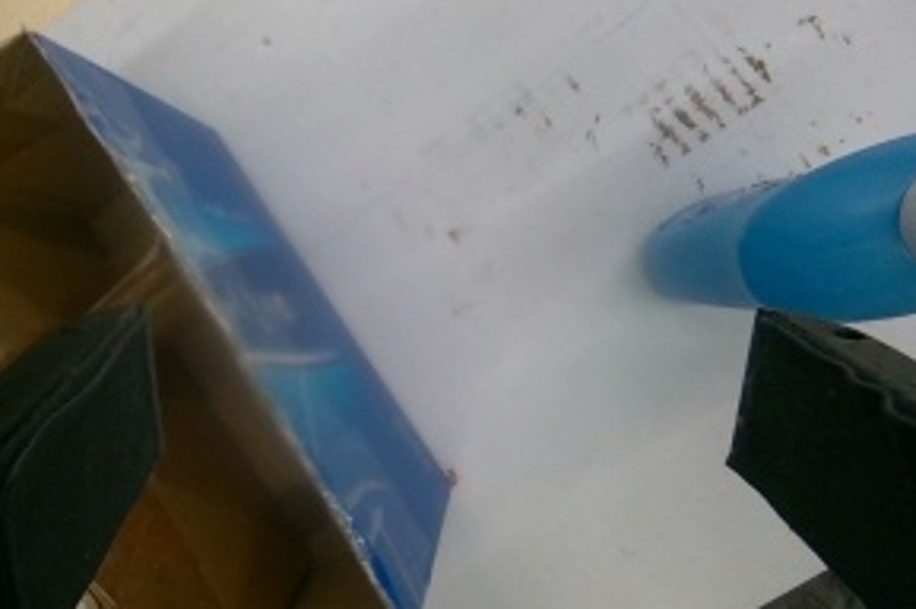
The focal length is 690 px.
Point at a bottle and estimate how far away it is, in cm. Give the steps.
Pixel: (870, 239)
Opposite edges: (830, 167), (877, 315)
Apparent span = √((877 - 830)² + (315 - 167)²) = 155 px
Actual span ≈ 4.7 cm
Depth = focal length · actual span / apparent span = 690 · 4.7 / 155 = 20.9 cm
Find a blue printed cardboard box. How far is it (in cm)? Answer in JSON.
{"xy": [58, 201], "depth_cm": 36.7}
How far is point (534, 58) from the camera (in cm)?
37.5
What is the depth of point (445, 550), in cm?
38.7
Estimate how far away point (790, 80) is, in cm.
35.6
